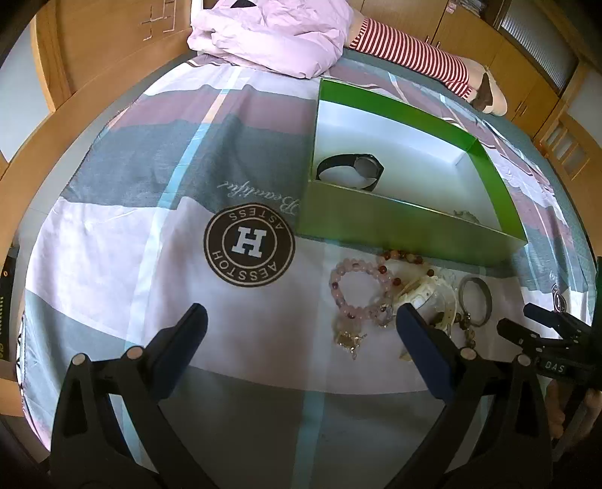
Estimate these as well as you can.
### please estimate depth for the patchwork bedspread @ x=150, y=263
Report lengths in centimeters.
17.3

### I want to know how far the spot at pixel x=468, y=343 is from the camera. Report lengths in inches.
7.1

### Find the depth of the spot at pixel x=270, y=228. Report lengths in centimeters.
21.1

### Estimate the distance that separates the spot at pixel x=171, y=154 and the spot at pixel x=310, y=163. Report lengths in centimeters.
19.0

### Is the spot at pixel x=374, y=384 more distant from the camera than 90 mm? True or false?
true

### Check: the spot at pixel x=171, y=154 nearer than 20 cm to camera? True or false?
false

